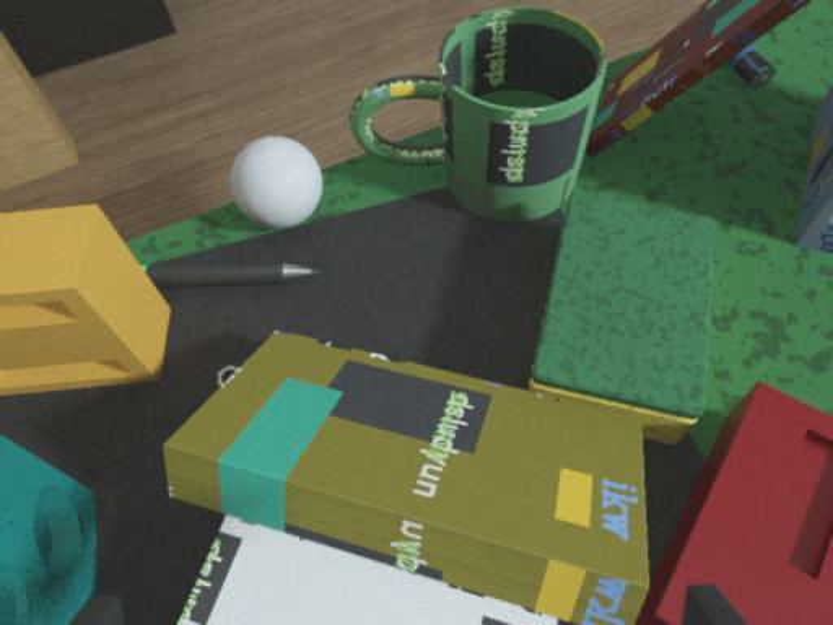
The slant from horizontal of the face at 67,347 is 90°.
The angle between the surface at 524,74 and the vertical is 2°.
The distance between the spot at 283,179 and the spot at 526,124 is 10.8cm.
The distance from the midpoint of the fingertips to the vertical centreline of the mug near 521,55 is 22.5cm.
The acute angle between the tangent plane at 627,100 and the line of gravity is 32°.
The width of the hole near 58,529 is 3.0cm.
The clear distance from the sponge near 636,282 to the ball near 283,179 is 11.4cm.
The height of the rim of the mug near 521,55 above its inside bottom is 6.7cm.
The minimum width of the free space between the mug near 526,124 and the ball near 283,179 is 2.1cm.
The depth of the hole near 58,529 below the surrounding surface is 1.0cm.
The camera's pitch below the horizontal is 57°.
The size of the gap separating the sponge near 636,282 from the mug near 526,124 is 1.4cm.
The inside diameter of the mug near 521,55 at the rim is 6.7cm.
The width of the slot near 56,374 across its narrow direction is 1.4cm.
